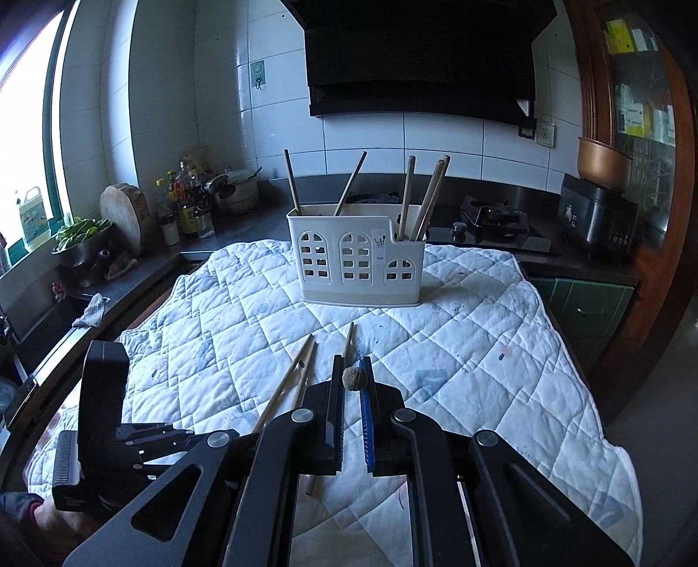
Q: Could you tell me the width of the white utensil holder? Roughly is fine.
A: 7 in.
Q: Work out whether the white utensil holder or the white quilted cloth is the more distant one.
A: The white utensil holder.
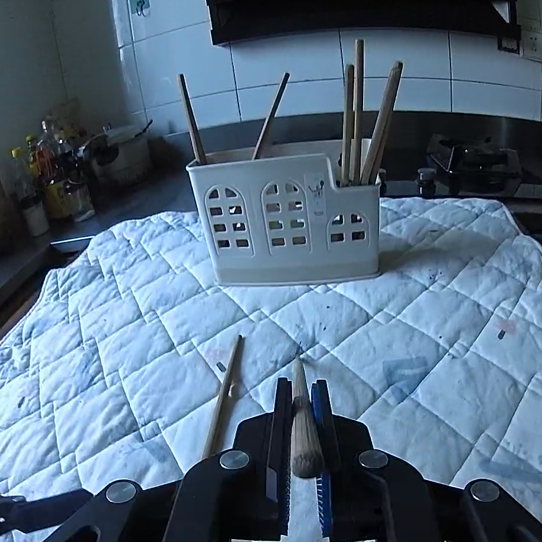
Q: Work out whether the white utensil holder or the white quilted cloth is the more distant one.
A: The white utensil holder.
